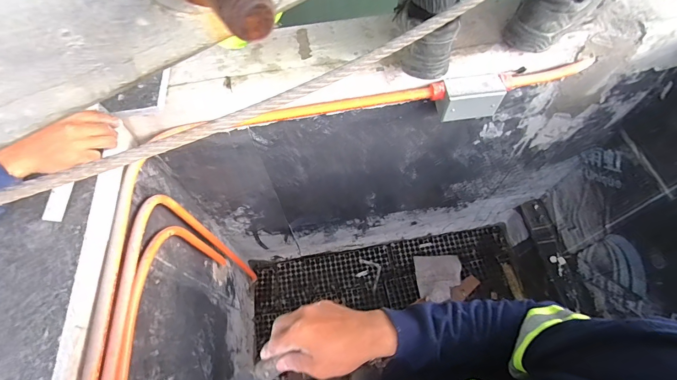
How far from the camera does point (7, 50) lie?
4.43 inches

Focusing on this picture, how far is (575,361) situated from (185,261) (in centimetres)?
86.7

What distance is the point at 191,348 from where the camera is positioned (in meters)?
0.862

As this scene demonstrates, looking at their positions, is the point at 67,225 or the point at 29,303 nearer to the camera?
the point at 29,303

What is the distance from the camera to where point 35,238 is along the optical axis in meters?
0.484

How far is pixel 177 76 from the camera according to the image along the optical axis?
66.7 cm

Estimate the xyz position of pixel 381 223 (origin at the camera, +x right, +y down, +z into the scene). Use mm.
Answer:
(173, 135, 1379)

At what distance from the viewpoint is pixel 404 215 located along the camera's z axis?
4.398 feet

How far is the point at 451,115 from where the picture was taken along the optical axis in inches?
28.22

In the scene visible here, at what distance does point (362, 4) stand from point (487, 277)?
1180 mm

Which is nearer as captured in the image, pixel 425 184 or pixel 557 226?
pixel 425 184

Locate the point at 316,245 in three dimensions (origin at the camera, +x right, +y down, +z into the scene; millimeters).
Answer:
(-96, 238, 1491)

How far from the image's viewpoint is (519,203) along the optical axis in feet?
4.561

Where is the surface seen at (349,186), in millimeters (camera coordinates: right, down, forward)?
(33, -11, 1057)

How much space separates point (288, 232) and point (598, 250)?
1.070m

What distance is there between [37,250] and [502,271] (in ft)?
5.113

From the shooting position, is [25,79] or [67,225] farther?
[67,225]

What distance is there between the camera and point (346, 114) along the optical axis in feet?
2.485

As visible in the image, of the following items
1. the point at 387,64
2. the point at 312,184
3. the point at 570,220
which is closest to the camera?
the point at 387,64

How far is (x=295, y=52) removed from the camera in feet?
2.235

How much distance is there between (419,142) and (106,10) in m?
0.833

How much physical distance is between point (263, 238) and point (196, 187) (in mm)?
448

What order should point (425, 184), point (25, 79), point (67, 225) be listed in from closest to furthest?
point (25, 79), point (67, 225), point (425, 184)
